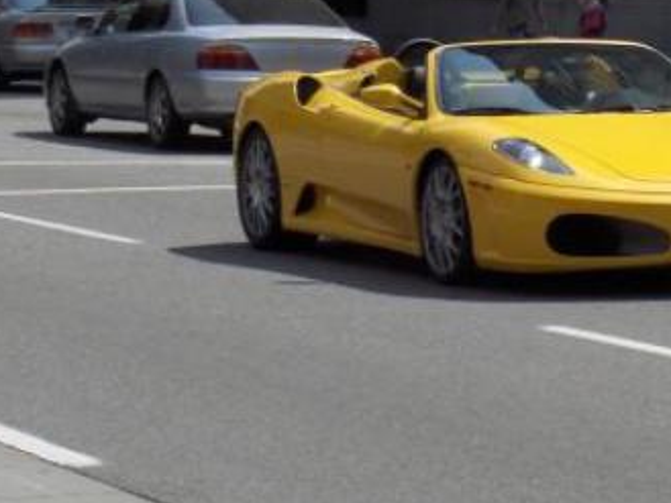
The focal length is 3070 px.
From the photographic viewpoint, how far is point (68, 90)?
2881 centimetres

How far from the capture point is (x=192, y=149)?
88.5 ft

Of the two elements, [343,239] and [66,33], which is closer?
[343,239]

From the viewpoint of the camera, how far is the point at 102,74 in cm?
2826

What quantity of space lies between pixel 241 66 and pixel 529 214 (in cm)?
1227

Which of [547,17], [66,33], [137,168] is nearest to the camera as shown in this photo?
[137,168]

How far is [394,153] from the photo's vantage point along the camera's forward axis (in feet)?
51.9

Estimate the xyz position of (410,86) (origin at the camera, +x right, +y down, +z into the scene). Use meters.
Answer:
(0.40, -0.87, 16.20)

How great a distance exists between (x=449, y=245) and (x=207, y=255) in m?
2.29

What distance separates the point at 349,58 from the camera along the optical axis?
27.3 m

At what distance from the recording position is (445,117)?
51.2ft

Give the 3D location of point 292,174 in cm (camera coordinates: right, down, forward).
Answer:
(-24, -43, 1705)

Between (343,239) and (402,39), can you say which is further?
(402,39)

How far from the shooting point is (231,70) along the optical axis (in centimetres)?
2673

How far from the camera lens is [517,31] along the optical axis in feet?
129

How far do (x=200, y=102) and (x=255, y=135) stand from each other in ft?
29.8

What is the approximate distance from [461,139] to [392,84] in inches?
59.2

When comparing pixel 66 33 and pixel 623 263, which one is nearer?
pixel 623 263

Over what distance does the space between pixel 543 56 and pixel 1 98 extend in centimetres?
2114

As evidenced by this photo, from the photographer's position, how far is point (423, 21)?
4989cm

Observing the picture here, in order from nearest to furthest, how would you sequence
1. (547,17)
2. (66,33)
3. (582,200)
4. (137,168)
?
(582,200) → (137,168) → (66,33) → (547,17)

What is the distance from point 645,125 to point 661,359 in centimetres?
297

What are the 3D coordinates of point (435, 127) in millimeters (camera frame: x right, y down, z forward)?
(504, -627, 15464)
